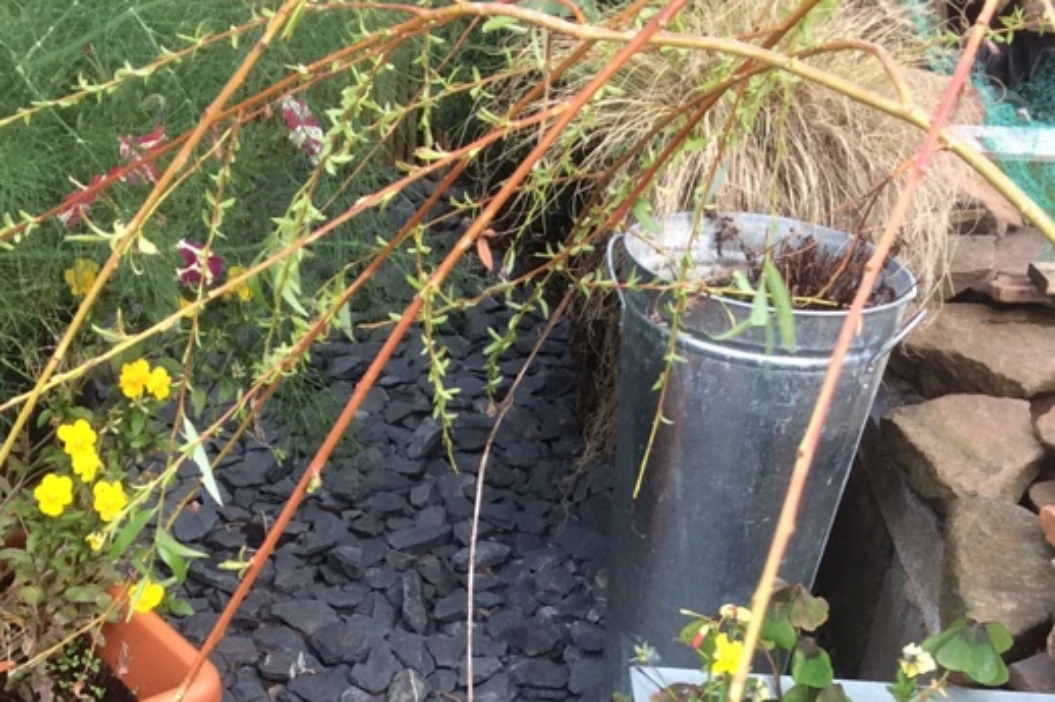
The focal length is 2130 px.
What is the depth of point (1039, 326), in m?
2.10
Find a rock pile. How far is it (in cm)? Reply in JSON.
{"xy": [1015, 493], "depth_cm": 186.2}
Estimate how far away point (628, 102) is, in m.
2.07
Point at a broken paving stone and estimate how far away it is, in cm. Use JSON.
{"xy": [1001, 353], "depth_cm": 202.7}
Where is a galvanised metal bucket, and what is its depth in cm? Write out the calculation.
Pixel: (722, 426)
Edges: (624, 690), (770, 218)
Apparent span = sqrt((770 - 624)^2 + (690 - 218)^2) = 494 px
Actual span ≈ 40.6 cm
Distance from the camera = focal length * actual span / apparent span = 2130 * 40.6 / 494 = 175.1 cm
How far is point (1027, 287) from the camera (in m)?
2.09
